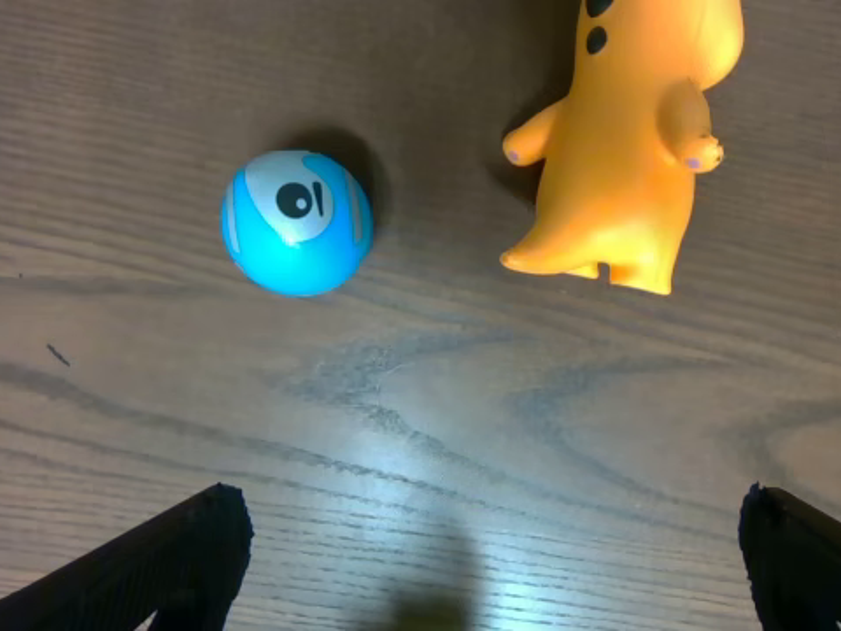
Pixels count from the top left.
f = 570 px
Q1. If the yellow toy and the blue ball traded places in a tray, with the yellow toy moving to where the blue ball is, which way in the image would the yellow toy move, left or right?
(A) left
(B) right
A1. (A)

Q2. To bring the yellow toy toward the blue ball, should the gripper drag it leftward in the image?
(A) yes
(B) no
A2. (A)

